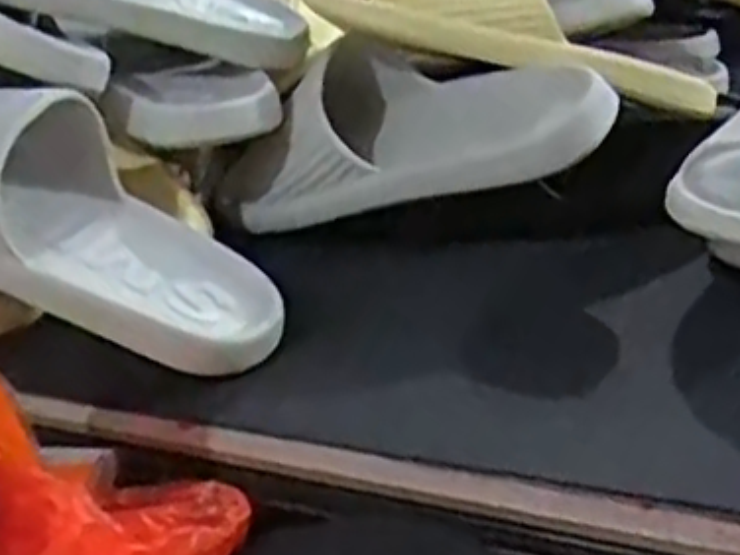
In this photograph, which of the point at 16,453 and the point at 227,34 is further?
the point at 227,34

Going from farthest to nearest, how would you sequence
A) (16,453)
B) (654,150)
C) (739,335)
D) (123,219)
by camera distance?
(654,150), (123,219), (739,335), (16,453)

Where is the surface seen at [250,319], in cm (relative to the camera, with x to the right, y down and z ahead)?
(-6.0, 2.1, 61.1)

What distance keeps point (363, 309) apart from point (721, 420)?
0.626ft

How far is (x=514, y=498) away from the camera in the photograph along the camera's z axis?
0.491 metres

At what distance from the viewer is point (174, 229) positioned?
2.127 feet

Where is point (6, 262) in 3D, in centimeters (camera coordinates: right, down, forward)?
(-17.4, -0.8, 58.8)

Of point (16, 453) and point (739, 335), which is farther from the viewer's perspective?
point (739, 335)

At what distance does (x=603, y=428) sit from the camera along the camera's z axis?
53.8cm

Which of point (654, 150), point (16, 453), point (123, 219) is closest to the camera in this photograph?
point (16, 453)

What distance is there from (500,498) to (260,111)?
0.291 meters

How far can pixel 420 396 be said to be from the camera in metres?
0.582

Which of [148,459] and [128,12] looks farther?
[128,12]

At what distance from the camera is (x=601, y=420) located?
0.540 metres

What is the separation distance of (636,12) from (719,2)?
0.398 feet

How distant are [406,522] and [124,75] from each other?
0.353 meters

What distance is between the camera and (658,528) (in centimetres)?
46.8

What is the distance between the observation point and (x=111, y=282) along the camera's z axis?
0.609m

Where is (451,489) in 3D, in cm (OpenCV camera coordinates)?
(3.6, 9.0, 50.9)

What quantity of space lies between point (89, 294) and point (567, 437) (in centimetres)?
24.4

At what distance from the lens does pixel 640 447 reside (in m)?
0.525

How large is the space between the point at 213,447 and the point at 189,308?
8.0cm

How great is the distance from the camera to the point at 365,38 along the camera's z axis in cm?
73.0
